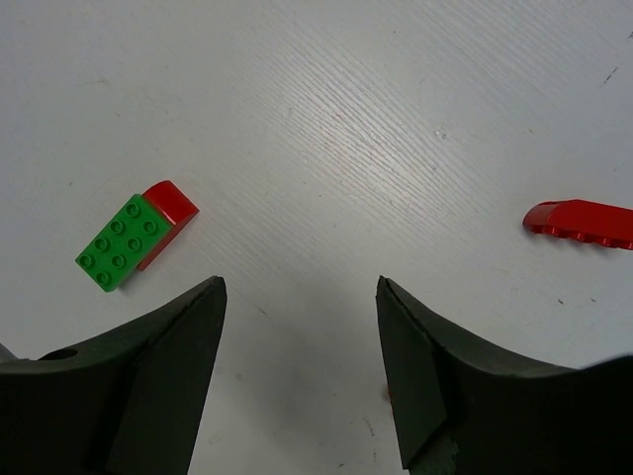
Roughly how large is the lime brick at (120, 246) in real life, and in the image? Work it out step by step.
Physical size ≈ 6.3 cm
Edge pixels: (92, 278), (154, 209)
Apparent size = sqrt((154 - 92)^2 + (278 - 209)^2) = 93 px
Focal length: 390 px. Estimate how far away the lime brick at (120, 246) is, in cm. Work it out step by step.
Depth = focal length * physical size / apparent size = 390 * 6.3 / 93 = 26.4 cm
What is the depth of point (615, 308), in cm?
26.5
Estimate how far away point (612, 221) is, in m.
0.232
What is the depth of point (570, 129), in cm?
26.0
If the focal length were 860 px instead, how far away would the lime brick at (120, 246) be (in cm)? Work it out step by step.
Depth = focal length * physical size / apparent size = 860 * 6.3 / 93 = 58.3 cm
